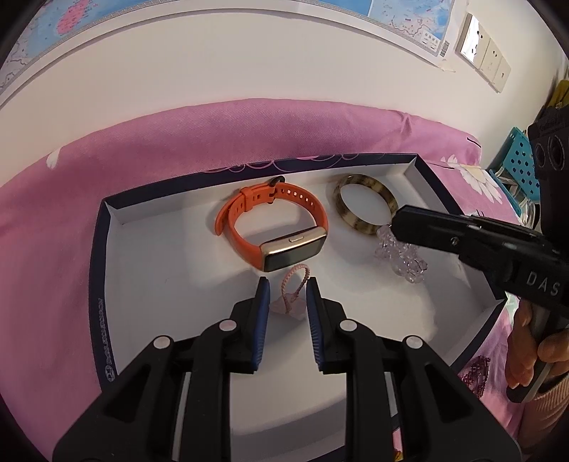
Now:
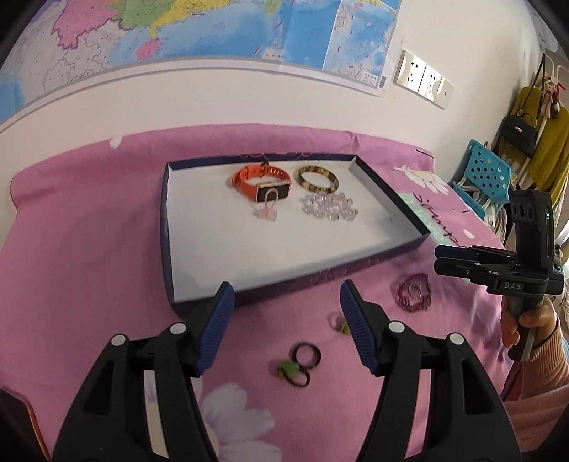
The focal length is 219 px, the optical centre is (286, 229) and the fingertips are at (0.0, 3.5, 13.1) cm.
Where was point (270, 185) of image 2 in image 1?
[288, 245]
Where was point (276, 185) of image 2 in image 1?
[300, 244]
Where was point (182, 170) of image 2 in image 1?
[132, 206]
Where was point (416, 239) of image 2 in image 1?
[493, 312]
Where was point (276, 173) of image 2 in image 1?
[297, 197]
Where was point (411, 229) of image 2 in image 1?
[487, 293]
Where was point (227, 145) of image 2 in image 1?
[214, 140]
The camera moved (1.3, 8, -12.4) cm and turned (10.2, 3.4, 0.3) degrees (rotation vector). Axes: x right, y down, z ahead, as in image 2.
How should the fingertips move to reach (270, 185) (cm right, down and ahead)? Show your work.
In image 1: (288, 245)
Lens distortion: small
Corrected for the turn = (288, 245) rotated by (-10.2, -3.4, -0.3) degrees = (275, 285)
Disparity in y = 285 − 185 = 100 px
Pixels from centre = 285 − 229 = 56 px
Depth = (focal length × move down − pixels from centre × move ahead) ÷ disparity = (219 × 8 − 56 × (-12.4)) ÷ 100 = (1752 − (-694.4)) ÷ 100 = 2446.4 ÷ 100 = 24.5 cm
Right of the camera = (x − centre x) × depth ÷ focal length = (270 − 286) × 24.5 ÷ 219 = -1.8 cm
Down from the camera = (y − centre y) × depth ÷ focal length = (185 − 229) × 24.5 ÷ 219 = -4.9 cm
From the fingertips = (right, down, depth) − fingertips = (-1.8, -4.9, 24.5) − (0.0, 3.5, 13.1) = (-1.8, -8.4, 11.4) cm
Between the fingers? no
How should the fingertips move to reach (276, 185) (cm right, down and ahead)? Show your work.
In image 1: (300, 244)
Lens distortion: small
Corrected for the turn = (300, 244) rotated by (-10.2, -3.4, -0.3) degrees = (287, 284)
Disparity in y = 284 − 185 = 99 px
Pixels from centre = 284 − 229 = 55 px
Depth = (focal length × move down − pixels from centre × move ahead) ÷ disparity = (219 × 8 − 55 × (-12.4)) ÷ 99 = (1752 − (-682)) ÷ 99 = 2434 ÷ 99 = 24.6 cm
Right of the camera = (x − centre x) × depth ÷ focal length = (276 − 286) × 24.6 ÷ 219 = -1.1 cm
Down from the camera = (y − centre y) × depth ÷ focal length = (185 − 229) × 24.6 ÷ 219 = -4.9 cm
From the fingertips = (right, down, depth) − fingertips = (-1.1, -4.9, 24.6) − (0.0, 3.5, 13.1) = (-1.1, -8.4, 11.5) cm
Between the fingers? no
